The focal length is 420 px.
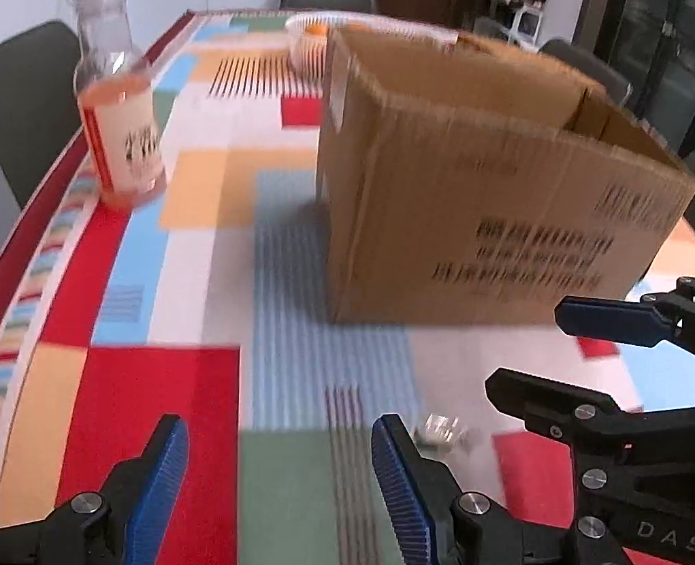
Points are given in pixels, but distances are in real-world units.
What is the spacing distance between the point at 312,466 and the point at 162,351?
116 millimetres

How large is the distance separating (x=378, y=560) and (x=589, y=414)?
13.2 centimetres

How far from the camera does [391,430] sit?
0.11m

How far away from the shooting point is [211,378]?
0.23 m

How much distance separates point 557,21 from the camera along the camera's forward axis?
5.516 feet

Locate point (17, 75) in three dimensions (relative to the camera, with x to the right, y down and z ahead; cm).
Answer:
(-58.2, -41.0, 52.5)

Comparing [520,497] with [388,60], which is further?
[388,60]

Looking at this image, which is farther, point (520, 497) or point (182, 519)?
point (520, 497)

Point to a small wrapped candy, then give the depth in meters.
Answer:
(441, 430), 0.222 meters

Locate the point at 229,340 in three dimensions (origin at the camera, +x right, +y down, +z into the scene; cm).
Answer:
(-7.3, 3.6, 25.2)

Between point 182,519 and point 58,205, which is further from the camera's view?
point 58,205

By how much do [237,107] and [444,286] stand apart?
373mm

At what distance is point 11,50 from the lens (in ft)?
1.67

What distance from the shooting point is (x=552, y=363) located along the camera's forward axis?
27.8 centimetres

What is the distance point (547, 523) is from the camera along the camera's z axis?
0.20 metres

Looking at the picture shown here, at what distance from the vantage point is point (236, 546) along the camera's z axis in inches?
6.70

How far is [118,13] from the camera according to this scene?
22.4 centimetres

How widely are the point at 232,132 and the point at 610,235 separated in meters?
0.38
